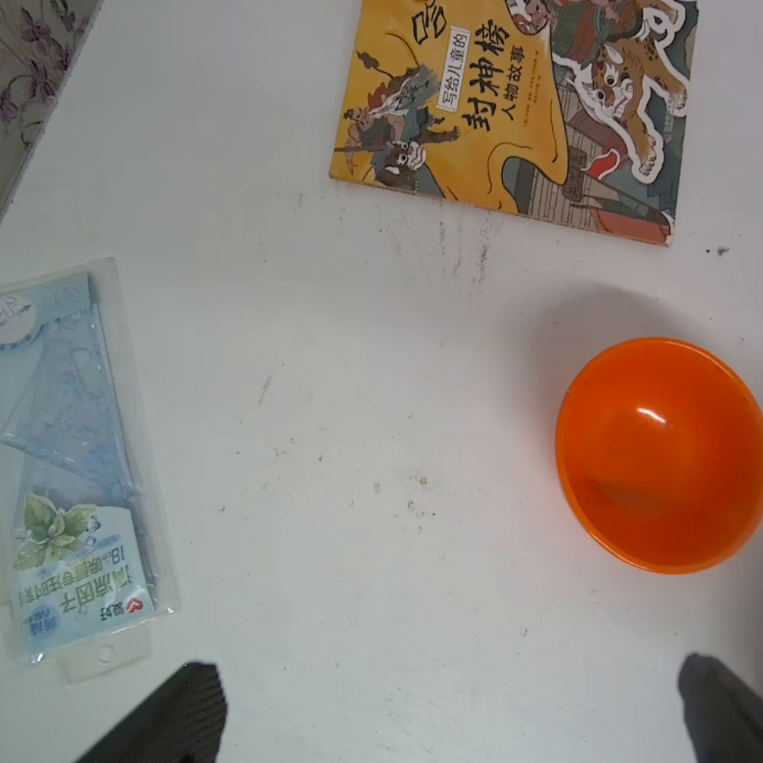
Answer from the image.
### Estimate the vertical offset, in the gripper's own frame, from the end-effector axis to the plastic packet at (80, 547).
10.8 cm down

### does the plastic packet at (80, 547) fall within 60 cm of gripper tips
Yep

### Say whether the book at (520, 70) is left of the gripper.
Nope

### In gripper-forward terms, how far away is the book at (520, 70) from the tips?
Roughly 34.2 cm

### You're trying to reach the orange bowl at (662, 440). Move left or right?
Right

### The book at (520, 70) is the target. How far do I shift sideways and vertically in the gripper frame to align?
4.5 cm right, then 11.5 cm up

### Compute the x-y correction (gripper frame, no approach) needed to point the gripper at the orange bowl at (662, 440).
12.3 cm right, then 7.1 cm down

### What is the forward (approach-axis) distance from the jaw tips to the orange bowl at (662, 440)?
Roughly 19.6 cm

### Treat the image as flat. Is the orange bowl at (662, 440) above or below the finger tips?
Above

